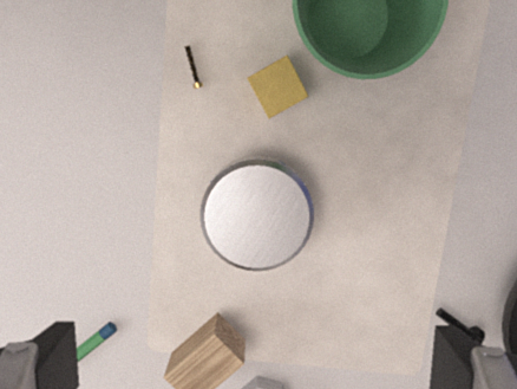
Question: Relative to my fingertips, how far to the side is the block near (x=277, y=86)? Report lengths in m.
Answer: right 0.015

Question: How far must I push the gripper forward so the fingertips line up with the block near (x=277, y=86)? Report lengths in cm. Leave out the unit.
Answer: 26.9

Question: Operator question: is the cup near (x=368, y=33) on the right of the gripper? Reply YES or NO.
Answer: YES.

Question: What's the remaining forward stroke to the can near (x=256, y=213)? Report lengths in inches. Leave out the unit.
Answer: 10.5

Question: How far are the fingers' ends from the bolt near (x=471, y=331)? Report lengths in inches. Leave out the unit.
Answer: 14.2

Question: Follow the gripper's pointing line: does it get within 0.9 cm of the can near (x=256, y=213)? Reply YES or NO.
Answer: NO.

